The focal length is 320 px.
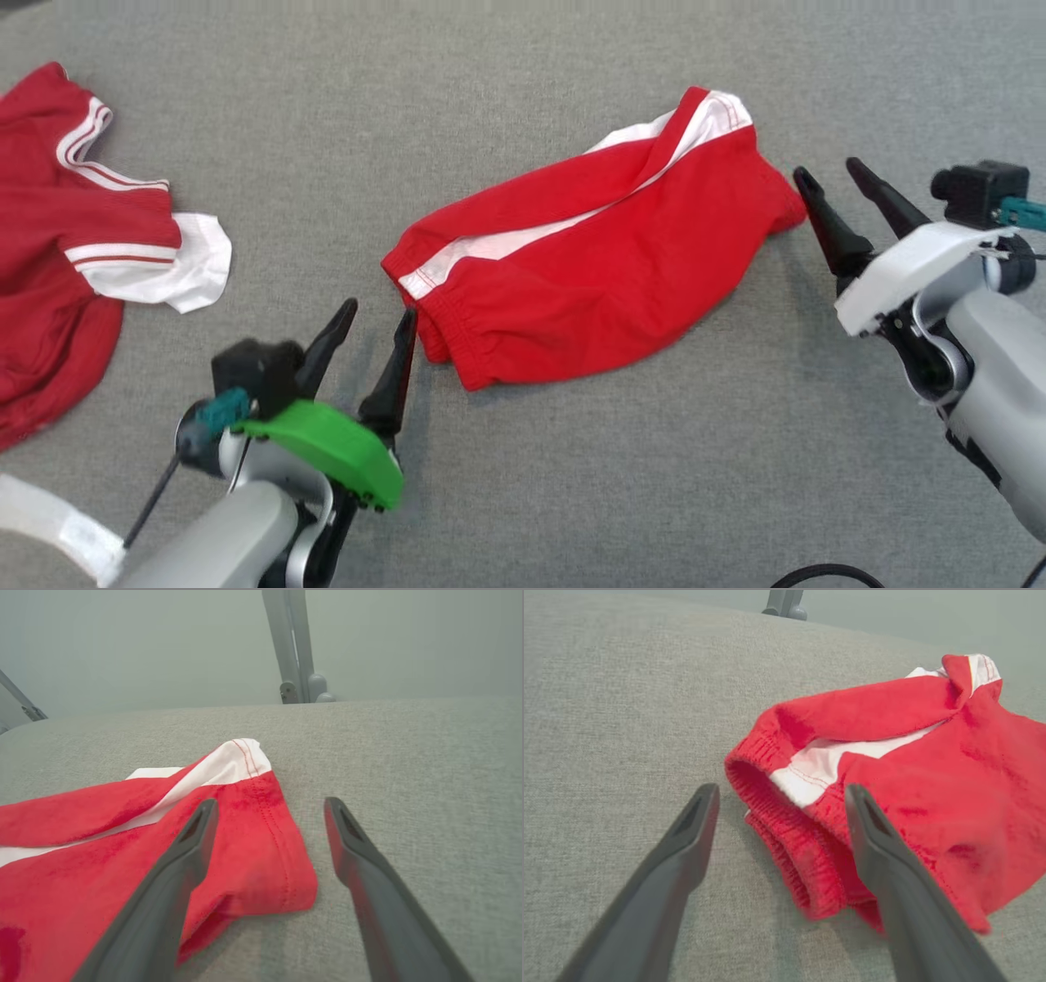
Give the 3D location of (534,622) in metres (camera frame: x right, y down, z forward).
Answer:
(-0.180, -0.117, 0.212)

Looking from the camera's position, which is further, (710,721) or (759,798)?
(710,721)

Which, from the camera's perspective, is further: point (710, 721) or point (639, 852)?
point (710, 721)

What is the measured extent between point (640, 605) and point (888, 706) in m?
0.219

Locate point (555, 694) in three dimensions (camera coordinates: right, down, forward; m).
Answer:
(-0.138, -0.055, 0.181)

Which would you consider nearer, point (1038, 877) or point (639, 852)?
point (639, 852)

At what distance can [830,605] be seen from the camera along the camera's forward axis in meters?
0.653

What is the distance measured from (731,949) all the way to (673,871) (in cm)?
8.1

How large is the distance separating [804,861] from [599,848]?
3.70 inches

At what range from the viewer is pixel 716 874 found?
6.00 inches

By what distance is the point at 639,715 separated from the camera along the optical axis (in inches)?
7.48

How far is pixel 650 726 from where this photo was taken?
18.8cm

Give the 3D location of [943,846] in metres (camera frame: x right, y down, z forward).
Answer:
(0.077, 0.030, 0.159)

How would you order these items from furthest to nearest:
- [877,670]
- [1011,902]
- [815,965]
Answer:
[877,670] > [1011,902] > [815,965]

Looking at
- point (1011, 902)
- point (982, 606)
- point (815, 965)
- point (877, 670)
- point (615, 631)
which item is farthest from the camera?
point (982, 606)

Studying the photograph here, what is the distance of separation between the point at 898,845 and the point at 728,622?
0.262 metres

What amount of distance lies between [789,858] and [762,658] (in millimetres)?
176

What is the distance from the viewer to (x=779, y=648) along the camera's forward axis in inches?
10.78

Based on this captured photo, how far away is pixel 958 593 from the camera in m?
0.691

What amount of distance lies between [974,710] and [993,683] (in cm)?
5.2

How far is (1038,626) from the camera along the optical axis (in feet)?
2.657

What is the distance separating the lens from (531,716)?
169 mm

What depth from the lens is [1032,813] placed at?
0.703 feet
